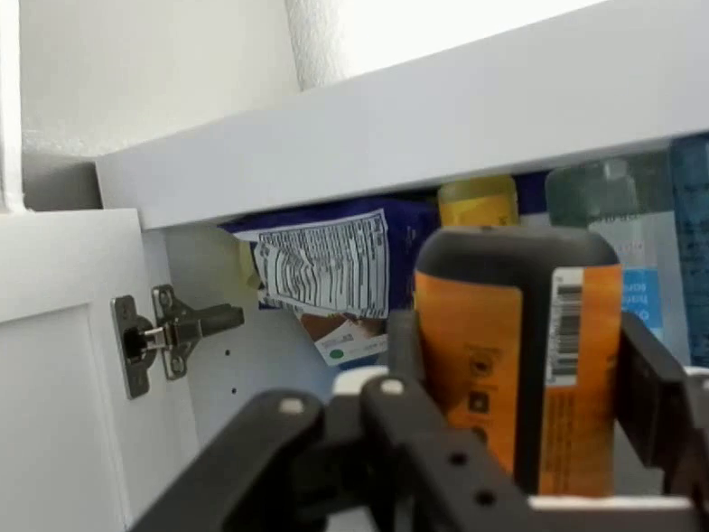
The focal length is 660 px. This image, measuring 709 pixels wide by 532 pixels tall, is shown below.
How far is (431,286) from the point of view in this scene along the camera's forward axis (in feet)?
0.480

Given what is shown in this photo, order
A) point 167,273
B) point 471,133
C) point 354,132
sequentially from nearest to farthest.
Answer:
1. point 471,133
2. point 354,132
3. point 167,273

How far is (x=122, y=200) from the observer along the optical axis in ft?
1.545

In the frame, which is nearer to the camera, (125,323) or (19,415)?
(19,415)

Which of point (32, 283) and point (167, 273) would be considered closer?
point (32, 283)

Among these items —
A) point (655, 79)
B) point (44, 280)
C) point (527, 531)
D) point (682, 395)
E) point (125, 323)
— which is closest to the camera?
point (527, 531)

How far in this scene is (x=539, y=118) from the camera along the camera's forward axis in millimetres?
283

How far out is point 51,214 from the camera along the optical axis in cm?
39.5

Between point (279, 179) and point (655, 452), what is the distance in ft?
0.923

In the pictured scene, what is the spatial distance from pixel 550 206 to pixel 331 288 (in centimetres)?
15.7

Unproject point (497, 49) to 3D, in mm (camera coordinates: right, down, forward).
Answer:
(63, -96, 291)

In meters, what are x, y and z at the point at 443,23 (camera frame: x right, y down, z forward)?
(0.088, -0.237, 0.648)

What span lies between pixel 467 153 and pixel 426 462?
230 mm

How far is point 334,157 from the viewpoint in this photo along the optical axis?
35.2 centimetres

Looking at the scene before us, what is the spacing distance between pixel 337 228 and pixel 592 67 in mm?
199

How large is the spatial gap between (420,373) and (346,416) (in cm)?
1.8

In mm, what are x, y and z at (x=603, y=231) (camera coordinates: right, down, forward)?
(145, -20, 378)

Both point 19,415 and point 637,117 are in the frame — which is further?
point 19,415

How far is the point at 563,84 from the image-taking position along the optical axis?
275mm

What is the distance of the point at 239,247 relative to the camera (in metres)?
0.495

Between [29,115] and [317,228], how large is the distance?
0.680ft

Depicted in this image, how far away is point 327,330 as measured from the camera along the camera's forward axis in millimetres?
571

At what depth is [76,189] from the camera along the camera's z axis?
0.474 meters
